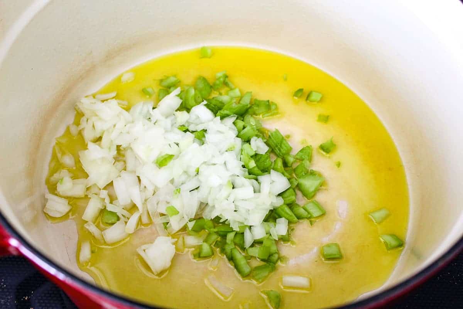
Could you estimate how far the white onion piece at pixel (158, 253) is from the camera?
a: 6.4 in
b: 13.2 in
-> b
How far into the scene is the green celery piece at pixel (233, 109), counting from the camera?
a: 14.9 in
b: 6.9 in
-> a
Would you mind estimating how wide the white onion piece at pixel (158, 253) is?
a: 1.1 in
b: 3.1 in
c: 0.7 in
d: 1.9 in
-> c
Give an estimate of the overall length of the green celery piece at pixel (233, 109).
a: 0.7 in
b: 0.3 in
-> a
